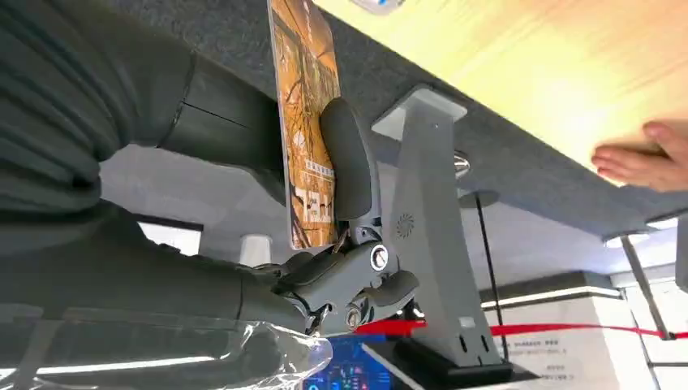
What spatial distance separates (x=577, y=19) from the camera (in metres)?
0.243

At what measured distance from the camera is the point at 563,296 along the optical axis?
16.952 feet

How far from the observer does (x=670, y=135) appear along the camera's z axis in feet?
1.156

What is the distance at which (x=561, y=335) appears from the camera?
5.053 meters

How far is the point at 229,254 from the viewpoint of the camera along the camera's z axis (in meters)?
3.591

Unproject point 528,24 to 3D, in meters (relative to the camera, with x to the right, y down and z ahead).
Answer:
(0.130, -0.122, 0.245)

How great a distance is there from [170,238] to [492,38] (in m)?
2.776

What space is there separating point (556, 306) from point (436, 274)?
5.150 meters

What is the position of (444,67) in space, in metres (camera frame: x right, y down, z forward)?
(0.079, -0.104, 0.278)

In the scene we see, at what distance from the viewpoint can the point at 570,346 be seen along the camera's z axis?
16.217 ft

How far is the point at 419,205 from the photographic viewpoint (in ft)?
4.171

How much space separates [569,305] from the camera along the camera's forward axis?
16.620 feet

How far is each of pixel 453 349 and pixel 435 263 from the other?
10.51 inches

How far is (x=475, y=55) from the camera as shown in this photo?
268mm

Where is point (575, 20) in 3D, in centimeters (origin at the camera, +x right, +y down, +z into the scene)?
(16.2, -12.4, 24.3)

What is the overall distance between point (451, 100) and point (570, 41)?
4.118 feet
